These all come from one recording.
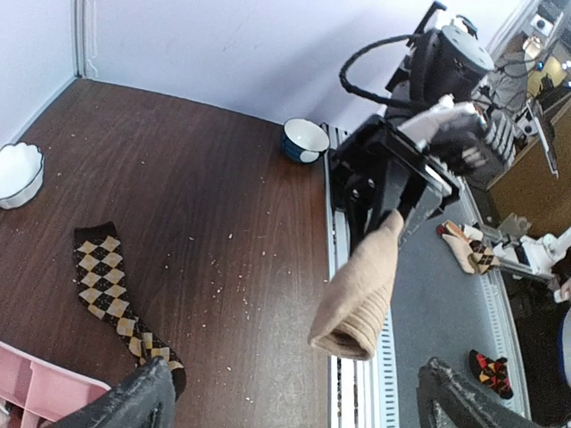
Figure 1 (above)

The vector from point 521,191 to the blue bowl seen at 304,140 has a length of 102.8 inches.
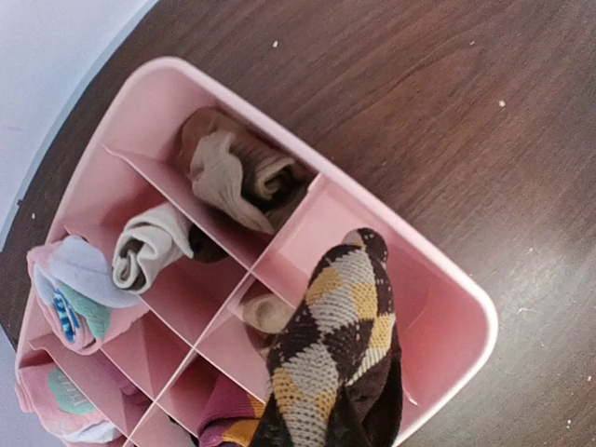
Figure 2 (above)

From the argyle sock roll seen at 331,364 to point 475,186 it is 7.0 inches.
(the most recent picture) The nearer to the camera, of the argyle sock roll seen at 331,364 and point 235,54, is the argyle sock roll seen at 331,364.
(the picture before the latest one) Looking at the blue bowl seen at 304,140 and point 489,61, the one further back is the blue bowl seen at 304,140.
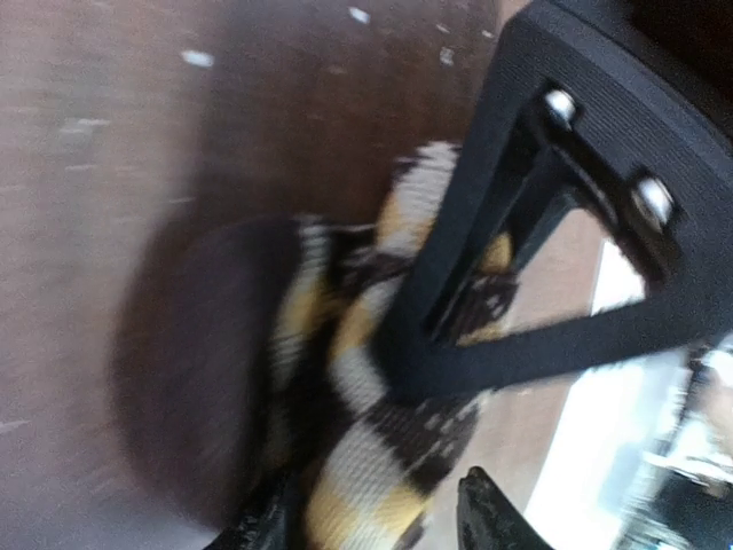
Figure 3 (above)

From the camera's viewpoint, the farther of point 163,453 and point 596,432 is point 596,432.
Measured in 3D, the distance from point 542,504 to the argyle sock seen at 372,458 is 7.4 inches.
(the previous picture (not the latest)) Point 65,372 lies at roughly 7.2 inches from the camera.
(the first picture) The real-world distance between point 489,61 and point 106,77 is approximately 35.9 inches.
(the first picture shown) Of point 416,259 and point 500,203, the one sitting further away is point 500,203.
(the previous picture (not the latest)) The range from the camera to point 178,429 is 8.4 inches.
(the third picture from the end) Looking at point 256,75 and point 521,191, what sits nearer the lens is point 256,75.
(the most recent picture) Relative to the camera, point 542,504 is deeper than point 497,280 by 4.5 inches.
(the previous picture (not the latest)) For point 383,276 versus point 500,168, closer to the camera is point 383,276.
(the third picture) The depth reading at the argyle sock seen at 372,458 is 3.0 inches.
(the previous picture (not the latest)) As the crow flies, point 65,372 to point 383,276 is 9.8 inches.
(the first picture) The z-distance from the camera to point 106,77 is 27.1 inches.
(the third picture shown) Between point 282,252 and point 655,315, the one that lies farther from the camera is point 282,252.
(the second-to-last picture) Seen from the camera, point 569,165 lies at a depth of 7.4 inches.
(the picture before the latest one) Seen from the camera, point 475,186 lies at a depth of 7.9 inches.
